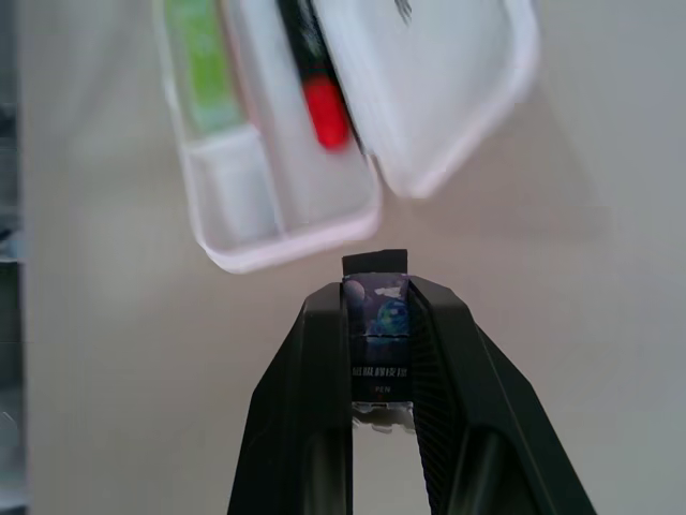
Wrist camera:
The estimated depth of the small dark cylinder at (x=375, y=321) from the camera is 4 inches.
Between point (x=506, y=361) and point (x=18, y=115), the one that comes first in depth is point (x=506, y=361).
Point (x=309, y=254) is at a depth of 8 inches.
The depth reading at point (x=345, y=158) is 9 inches.
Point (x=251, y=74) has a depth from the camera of 10 inches.
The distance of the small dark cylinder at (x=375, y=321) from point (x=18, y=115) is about 11 inches.
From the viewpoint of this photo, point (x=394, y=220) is 8 inches away.
